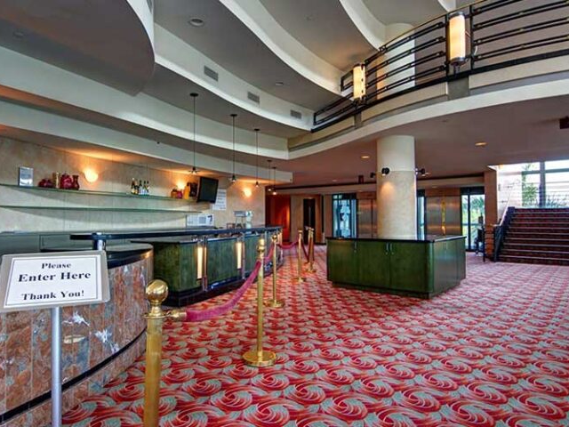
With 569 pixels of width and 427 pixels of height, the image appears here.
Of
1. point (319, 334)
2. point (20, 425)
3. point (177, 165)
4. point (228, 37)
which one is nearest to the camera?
point (20, 425)

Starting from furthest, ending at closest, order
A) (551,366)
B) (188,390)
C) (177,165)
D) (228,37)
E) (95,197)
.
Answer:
(177,165) > (95,197) > (228,37) > (551,366) > (188,390)

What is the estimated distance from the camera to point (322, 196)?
1923 centimetres

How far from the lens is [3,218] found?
5.95 m

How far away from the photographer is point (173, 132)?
301 inches

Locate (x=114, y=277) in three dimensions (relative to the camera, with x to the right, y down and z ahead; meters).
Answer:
(-1.48, 0.55, 3.07)

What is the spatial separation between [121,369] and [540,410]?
331cm

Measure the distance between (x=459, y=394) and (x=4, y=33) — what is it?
19.9ft

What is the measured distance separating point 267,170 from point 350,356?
928cm

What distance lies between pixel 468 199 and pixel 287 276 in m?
10.7

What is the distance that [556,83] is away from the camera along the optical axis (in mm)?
5090

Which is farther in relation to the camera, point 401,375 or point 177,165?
point 177,165

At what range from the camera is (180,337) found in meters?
4.07

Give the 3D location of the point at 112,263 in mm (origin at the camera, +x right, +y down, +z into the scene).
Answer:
(-1486, 433, 3057)

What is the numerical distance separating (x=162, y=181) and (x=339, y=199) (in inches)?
438

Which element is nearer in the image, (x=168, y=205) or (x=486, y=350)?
(x=486, y=350)

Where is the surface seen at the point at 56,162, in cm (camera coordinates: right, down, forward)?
(-452, -101, 698)

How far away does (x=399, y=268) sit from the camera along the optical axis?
6.39m

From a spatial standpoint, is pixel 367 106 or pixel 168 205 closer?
pixel 367 106

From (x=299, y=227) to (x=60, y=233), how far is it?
13999 millimetres

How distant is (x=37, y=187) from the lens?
6.45 metres

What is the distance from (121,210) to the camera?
8280mm

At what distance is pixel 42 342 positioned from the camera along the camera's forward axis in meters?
2.33
